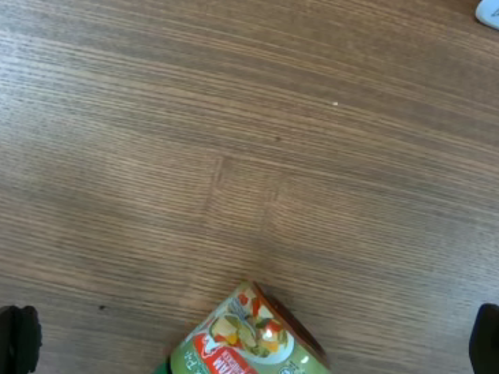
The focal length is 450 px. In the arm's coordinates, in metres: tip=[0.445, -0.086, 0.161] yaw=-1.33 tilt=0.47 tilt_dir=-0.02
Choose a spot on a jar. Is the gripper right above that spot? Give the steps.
Jar: at (245, 369)
Going straight down, the gripper lands at: (211, 228)
Offset right in the picture ≈ 0.013 m
Offset up in the picture ≈ -0.057 m
Picture right, in the arm's axes = (cos(yaw), sin(yaw)) = (cos(-1.33), sin(-1.33)) = (0.238, -0.971)
Picture up, in the arm's axes = (-sin(yaw), cos(yaw)) = (0.971, 0.238)
Move = offset right · picture right + offset up · picture up = 0.013 · (0.238, -0.971) + (-0.057) · (0.971, 0.238) = (-0.052, -0.026) m
Target = tip + move = (0.445, -0.086) + (-0.052, -0.026) = (0.393, -0.112) m
Distance to move = √((-0.052)² + (-0.026)²) = 0.058 m
Lined up (within 0.02 m)? 0.058 ≥ 0.02, so no
